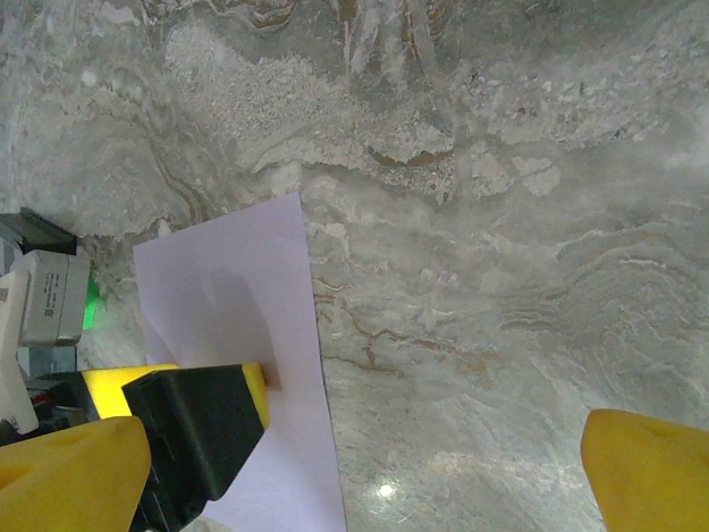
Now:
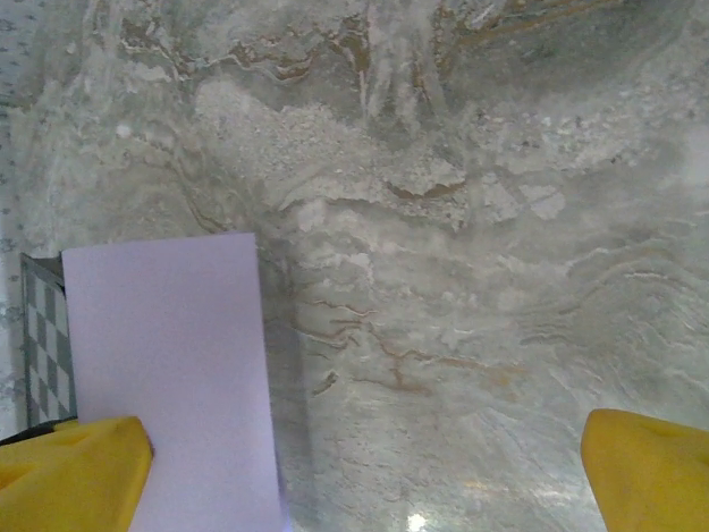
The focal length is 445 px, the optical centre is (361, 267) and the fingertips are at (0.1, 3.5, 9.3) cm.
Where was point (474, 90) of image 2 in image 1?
[469, 47]
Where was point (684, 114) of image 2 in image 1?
[701, 83]
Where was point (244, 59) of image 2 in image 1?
[219, 3]
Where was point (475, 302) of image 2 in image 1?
[456, 282]
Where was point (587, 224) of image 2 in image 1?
[582, 202]
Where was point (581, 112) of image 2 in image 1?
[586, 77]
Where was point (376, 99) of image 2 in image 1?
[360, 53]
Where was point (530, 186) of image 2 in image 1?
[523, 158]
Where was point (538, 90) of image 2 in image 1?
[540, 49]
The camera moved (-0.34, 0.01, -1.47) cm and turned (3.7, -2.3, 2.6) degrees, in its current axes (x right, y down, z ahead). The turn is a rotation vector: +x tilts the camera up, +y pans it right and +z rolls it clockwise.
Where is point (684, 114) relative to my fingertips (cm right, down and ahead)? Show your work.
In image 1: (701, 83)
Lens distortion: small
Corrected for the turn = (701, 83) rotated by (-3.7, 2.3, -2.6) degrees = (713, 95)
Disparity in x = 713 - 684 = 29 px
Pixels from centre = 713 - 361 = 352 px
Depth = (focal length * move right - pixels from centre * move ahead) / disparity = (445 * (-0.34) - 352 * (-1.47)) / 29 = (-151.3 - (-517.44)) / 29 = 366.14 / 29 = 12.6 cm
Right of the camera: about 9.3 cm
Down from the camera: about -4.4 cm
Offset = (right, down, depth) - fingertips = (9.3, -4.4, 12.6) - (0.1, 3.5, 9.3) = (9.2, -7.9, 3.3) cm
If I closed now, would that point be between the fingertips? no
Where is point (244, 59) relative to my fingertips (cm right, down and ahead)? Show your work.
In image 1: (219, 3)
Lens distortion: small
Corrected for the turn = (219, 3) rotated by (-3.7, 2.3, -2.6) degrees = (232, 49)
Disparity in x = 232 - 244 = -12 px
Pixels from centre = 232 - 361 = -129 px
Depth = (focal length * move right - pixels from centre * move ahead) / disparity = (445 * (-0.34) - (-129) * (-1.47)) / (-12) = (-151.3 - 189.63) / (-12) = -340.93 / (-12) = 28.4 cm
Right of the camera = (x - centre x) * depth / focal length = (244 - 361) * 28.4 / 445 = -7.5 cm
Down from the camera = (y - centre y) * depth / focal length = (59 - 267) * 28.4 / 445 = -13.3 cm
Offset = (right, down, depth) - fingertips = (-7.5, -13.3, 28.4) - (0.1, 3.5, 9.3) = (-7.6, -16.8, 19.1) cm
If I closed now, would that point be between the fingertips? no
